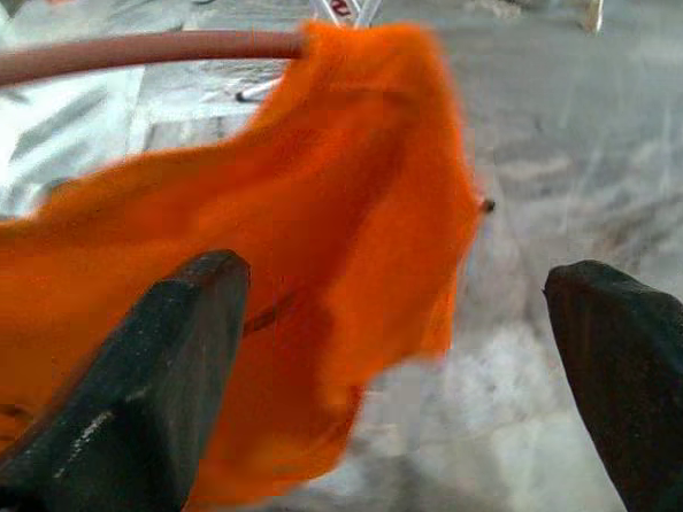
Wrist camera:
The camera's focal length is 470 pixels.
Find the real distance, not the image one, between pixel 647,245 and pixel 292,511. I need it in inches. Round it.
Roughly 33 inches in a straight line.
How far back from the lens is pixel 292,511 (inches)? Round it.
It's 28 inches away.
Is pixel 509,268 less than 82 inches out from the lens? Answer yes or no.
yes
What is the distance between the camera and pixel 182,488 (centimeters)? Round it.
7 centimeters or so.
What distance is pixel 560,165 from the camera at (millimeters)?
I'd say 1085 millimeters.
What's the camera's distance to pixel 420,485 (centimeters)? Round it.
Around 72 centimeters.
